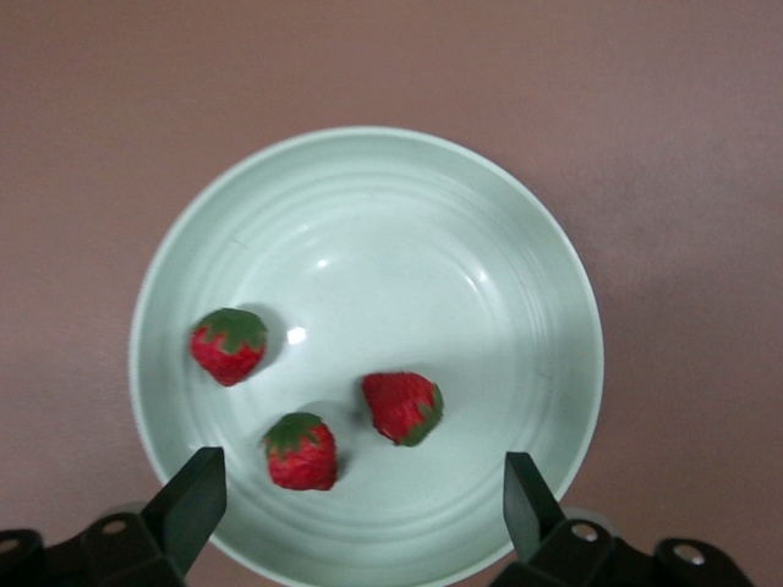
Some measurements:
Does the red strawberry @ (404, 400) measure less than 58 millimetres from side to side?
yes
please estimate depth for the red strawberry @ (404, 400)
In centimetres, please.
19.6 centimetres
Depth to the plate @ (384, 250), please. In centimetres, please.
22.1 centimetres
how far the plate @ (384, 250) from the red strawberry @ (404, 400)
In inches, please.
2.7 inches
